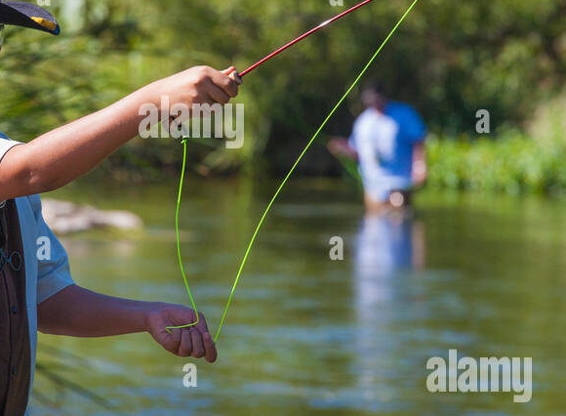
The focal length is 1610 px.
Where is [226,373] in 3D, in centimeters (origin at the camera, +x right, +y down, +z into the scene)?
(-37, 110, 1071)

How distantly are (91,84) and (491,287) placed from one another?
7.80 meters

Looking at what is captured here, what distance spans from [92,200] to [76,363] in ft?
57.1

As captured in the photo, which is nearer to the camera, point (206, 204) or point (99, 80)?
point (99, 80)

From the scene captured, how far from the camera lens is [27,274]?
3.45 meters

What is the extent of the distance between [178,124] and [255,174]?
33.0 m

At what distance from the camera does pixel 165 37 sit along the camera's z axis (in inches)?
1407

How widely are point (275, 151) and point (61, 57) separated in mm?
29312

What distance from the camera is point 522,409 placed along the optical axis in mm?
9423

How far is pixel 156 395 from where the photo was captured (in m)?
9.88

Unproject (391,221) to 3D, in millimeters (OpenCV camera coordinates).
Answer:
(1403, 169, 20937)

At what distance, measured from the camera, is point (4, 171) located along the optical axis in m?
3.08

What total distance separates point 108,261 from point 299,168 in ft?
64.9

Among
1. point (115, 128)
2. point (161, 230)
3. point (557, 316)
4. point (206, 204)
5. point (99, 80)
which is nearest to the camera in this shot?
point (115, 128)

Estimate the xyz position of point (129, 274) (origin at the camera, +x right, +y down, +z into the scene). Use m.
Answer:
(-1.52, 0.66, 15.91)

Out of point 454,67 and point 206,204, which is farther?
point 454,67

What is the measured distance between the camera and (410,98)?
38.3 m

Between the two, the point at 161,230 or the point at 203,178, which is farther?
the point at 203,178

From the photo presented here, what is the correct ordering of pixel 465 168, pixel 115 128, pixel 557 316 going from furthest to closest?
pixel 465 168 > pixel 557 316 > pixel 115 128

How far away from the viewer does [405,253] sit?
18.0 metres

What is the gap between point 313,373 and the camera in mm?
10637

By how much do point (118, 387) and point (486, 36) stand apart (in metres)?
29.4

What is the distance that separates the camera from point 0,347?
10.8 feet
